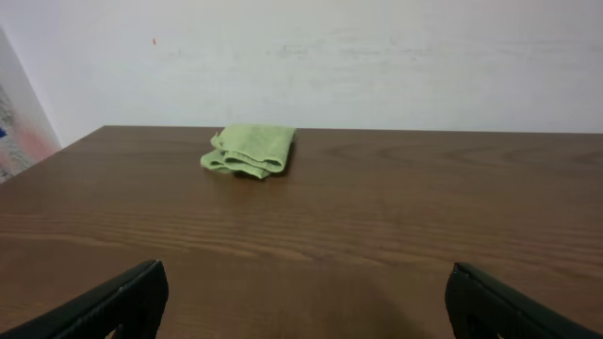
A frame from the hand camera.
What's the camera depth reading for the point at x=447, y=325?
a) 25.6 cm
b) 18.1 cm
c) 51.4 cm
d) 36.3 cm
a)

Is it the point at x=288, y=18 or the point at x=303, y=125 that's closer to the camera?
a) the point at x=288, y=18
b) the point at x=303, y=125
a)

How far is the point at x=464, y=188 from where the picture was taken?
a) 148.8 cm
b) 79.5 cm
c) 42.5 cm
c)

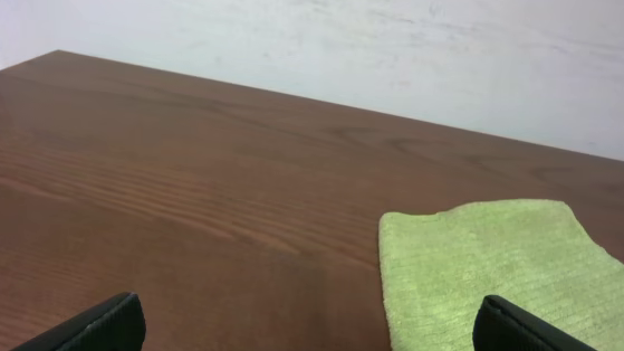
What's the camera depth reading for the point at x=312, y=76?
a) 115.9 cm
b) 34.5 cm
c) 63.2 cm
c)

Is it the point at x=415, y=97 or the point at x=53, y=173 that's closer to the camera?
a) the point at x=415, y=97
b) the point at x=53, y=173
b)

How far is the point at x=618, y=74 from where the picture was taken?
a) 36.9 cm
b) 54.7 cm
c) 81.0 cm
b)

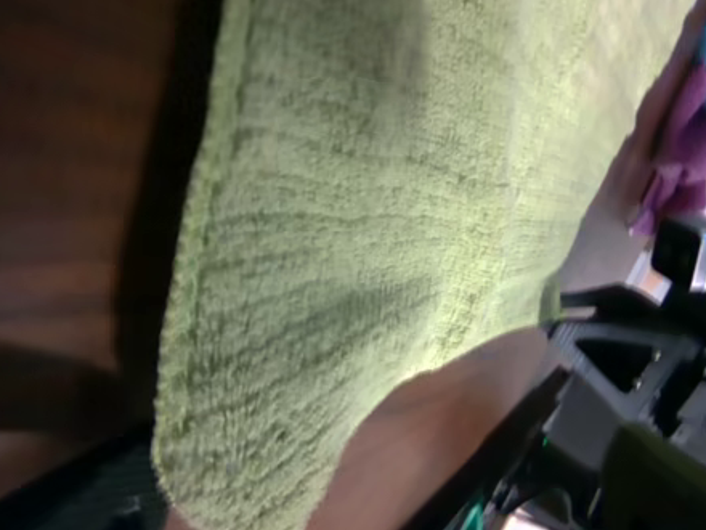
What's the camera depth reading for the point at x=89, y=360?
a) 2.2 cm
b) 1.1 cm
c) 4.3 cm
d) 8.3 cm
d)

Is it the point at x=612, y=60 or the point at x=328, y=224 that's closer to the camera?
a) the point at x=612, y=60
b) the point at x=328, y=224
b)

How far is the point at x=129, y=145 from where the picture was taken?
a) 3.3 cm
b) 15.5 cm
c) 7.2 cm
d) 1.5 cm
c)

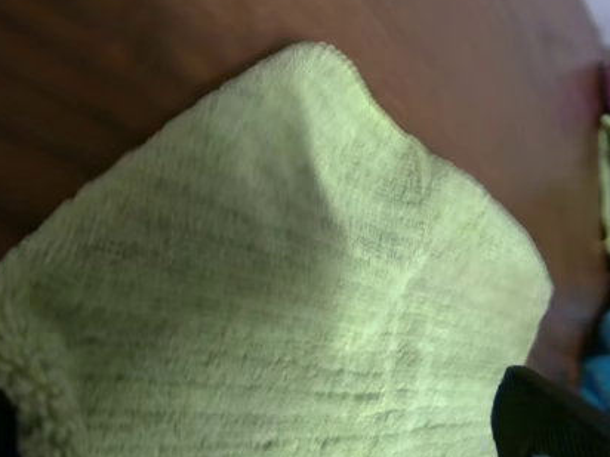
What's the camera depth reading for the point at x=76, y=6?
a) 16.1 cm
b) 10.2 cm
b)

Is it the point at x=322, y=213 or the point at x=538, y=74 that's closer to the camera?
a) the point at x=322, y=213
b) the point at x=538, y=74
a)

How far is the point at x=307, y=187 from where the picture was taken?
a) 14.7 cm
b) 28.4 cm
a)

